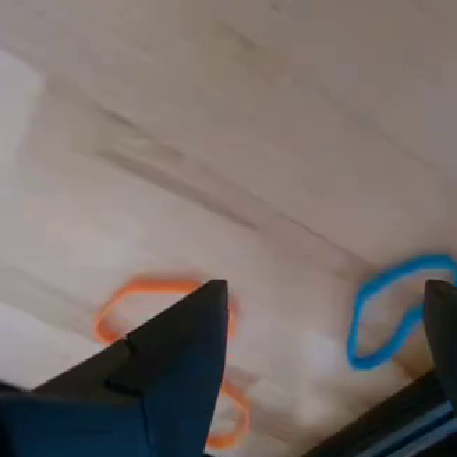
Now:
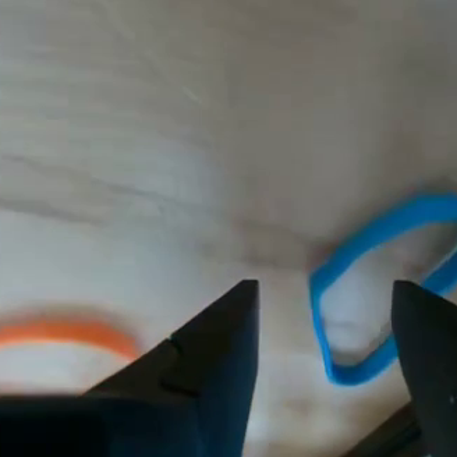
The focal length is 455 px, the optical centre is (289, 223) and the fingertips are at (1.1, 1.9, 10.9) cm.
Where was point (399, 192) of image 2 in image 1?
[422, 251]
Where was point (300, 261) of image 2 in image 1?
[355, 277]
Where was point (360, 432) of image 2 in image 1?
[355, 413]
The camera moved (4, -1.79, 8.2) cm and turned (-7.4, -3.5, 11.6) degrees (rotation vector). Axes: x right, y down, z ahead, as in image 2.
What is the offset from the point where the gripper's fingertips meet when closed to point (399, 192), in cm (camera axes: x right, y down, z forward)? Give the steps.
In image 1: (422, 251)
Lens distortion: small
Corrected for the turn = (422, 251) rotated by (7.4, 3.5, -11.6) degrees = (450, 162)
Disparity in x = 450 - 399 = 51 px
Pixels from centre = 450 - 289 = 161 px
Depth = (focal length * move right - pixels from centre * move ahead) / disparity = (455 * 4 - 161 * 8.2) / 51 = (1820 - 1320.2) / 51 = 499.8 / 51 = 9.8 cm
Right of the camera = (x - centre x) * depth / focal length = (399 - 289) * 9.8 / 455 = 2.4 cm
Down from the camera = (y - centre y) * depth / focal length = (192 - 223) * 9.8 / 455 = -0.7 cm
From the fingertips = (right, down, depth) - fingertips = (2.4, -0.7, 9.8) - (1.1, 1.9, 10.9) = (1.3, -2.6, -1.1) cm
Between the fingers? no
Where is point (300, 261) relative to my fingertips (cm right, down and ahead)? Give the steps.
In image 1: (355, 277)
Lens distortion: small
Corrected for the turn = (355, 277) rotated by (7.4, 3.5, -11.6) degrees = (387, 201)
Disparity in x = 387 - 300 = 87 px
Pixels from centre = 387 - 289 = 98 px
Depth = (focal length * move right - pixels from centre * move ahead) / disparity = (455 * 4 - 98 * 8.2) / 87 = (1820 - 803.6) / 87 = 1016.4 / 87 = 11.7 cm
Right of the camera = (x - centre x) * depth / focal length = (300 - 289) * 11.7 / 455 = 0.3 cm
Down from the camera = (y - centre y) * depth / focal length = (261 - 223) * 11.7 / 455 = 1.0 cm
From the fingertips = (right, down, depth) - fingertips = (0.3, 1.0, 11.7) - (1.1, 1.9, 10.9) = (-0.8, -0.9, 0.8) cm
Between the fingers? maybe
